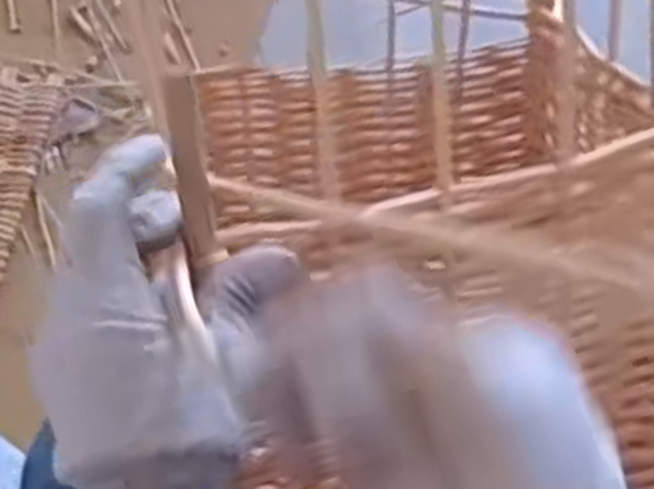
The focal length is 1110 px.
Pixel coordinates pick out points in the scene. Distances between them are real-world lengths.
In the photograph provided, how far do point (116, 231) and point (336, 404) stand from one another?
14.0 centimetres

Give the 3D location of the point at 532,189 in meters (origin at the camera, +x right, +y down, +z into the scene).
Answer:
(0.088, -0.025, 0.494)

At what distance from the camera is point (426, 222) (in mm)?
483

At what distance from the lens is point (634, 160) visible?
19.49 inches

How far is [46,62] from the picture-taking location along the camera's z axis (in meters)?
1.069

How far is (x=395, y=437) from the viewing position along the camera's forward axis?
0.306m

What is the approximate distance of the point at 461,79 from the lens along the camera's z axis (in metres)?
0.771

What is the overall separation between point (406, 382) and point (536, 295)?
0.230 m

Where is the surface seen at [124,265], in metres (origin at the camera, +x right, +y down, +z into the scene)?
(-0.077, 0.008, 0.415)

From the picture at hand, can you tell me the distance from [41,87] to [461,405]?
0.834 meters

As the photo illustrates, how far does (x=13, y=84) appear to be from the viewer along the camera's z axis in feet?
3.464

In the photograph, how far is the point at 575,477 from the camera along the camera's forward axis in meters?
0.319

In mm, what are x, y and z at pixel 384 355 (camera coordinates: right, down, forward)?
(15, 30, 308)

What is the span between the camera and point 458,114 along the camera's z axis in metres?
0.789

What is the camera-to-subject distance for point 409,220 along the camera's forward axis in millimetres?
481
